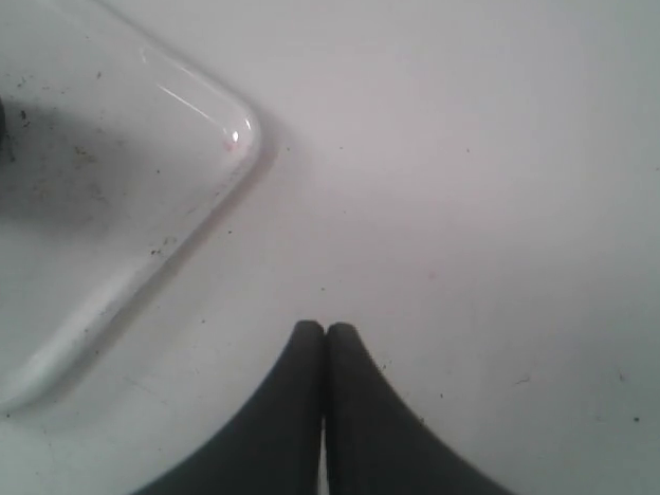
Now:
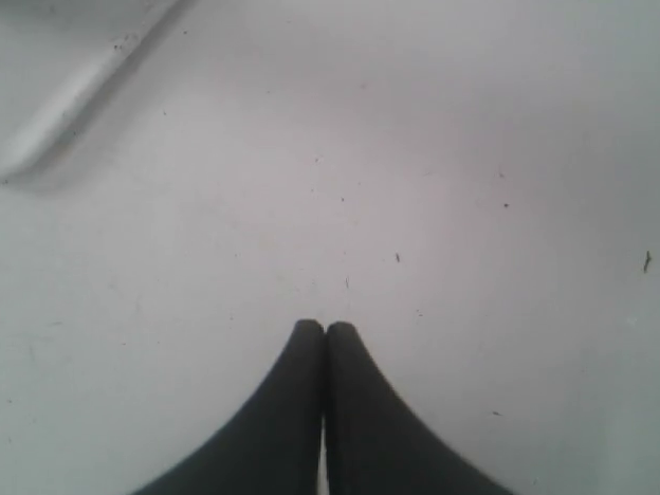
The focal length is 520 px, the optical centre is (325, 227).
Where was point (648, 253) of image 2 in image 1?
out of view
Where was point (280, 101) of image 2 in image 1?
[336, 299]
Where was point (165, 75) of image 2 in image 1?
[205, 278]
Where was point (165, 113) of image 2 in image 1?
[203, 321]
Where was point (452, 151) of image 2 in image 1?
[550, 351]
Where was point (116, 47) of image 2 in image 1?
[154, 252]
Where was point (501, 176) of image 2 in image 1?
[620, 380]
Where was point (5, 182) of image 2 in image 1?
[8, 416]
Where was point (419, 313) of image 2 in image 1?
out of view
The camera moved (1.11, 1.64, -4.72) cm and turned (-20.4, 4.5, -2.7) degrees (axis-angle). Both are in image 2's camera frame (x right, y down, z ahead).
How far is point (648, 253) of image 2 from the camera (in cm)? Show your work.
Same point in image 1: out of view, so can't triangulate
Depth: about 33.6 cm
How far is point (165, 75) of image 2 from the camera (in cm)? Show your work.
Same point in image 1: (205, 278)
Lens distortion: small
With the camera's turn undone = (205, 278) rotated by (20.4, -4.5, 2.7) degrees = (158, 81)
Shift in x = 158 - 165 = -7 px, too small to triangulate
Depth: about 28.8 cm
